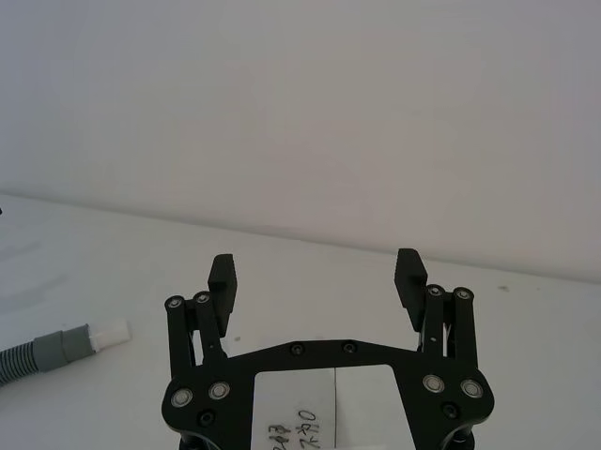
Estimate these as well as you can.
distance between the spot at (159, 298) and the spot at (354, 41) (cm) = 31.1
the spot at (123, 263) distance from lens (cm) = 40.7
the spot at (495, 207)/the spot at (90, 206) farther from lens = spot at (90, 206)
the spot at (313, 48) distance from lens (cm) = 35.0
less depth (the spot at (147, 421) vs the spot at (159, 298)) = spot at (147, 421)
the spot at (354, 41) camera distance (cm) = 33.9
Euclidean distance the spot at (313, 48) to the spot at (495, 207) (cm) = 25.5
